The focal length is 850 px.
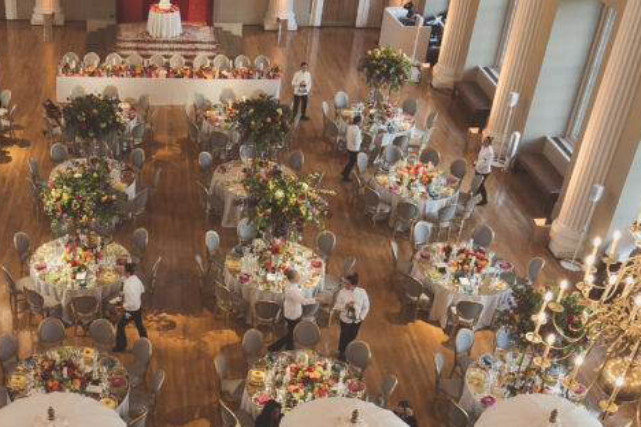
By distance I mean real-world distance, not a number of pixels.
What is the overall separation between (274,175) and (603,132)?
490cm

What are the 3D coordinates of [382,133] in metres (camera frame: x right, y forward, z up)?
(1.07, 16.11, 1.43)

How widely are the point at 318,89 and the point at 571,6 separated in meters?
6.04

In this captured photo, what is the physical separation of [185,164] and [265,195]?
5.05 meters

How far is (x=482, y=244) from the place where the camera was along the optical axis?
13206 millimetres

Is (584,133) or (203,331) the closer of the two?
(203,331)

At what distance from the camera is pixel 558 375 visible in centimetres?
1011

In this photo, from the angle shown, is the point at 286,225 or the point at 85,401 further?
the point at 286,225

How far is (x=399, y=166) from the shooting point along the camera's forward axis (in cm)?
1473

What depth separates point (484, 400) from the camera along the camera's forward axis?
9.78 metres

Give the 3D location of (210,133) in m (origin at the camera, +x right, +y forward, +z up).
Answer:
(-2.07, 15.90, 1.49)

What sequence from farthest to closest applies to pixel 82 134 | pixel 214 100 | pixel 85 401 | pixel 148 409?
pixel 214 100 → pixel 82 134 → pixel 148 409 → pixel 85 401

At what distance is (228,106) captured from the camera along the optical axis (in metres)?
16.2

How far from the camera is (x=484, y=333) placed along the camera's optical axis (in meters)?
12.2

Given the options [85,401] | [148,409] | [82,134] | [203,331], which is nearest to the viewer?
[85,401]

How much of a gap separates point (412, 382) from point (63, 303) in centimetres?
460

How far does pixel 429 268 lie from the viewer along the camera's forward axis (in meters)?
12.2

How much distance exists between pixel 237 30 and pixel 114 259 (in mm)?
13038

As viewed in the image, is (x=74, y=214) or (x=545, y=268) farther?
(x=545, y=268)

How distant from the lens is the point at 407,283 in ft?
39.2

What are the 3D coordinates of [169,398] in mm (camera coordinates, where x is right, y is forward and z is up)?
(-1844, 10163, -2276)

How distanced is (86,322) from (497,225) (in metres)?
7.49

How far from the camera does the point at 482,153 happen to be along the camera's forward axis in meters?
14.9
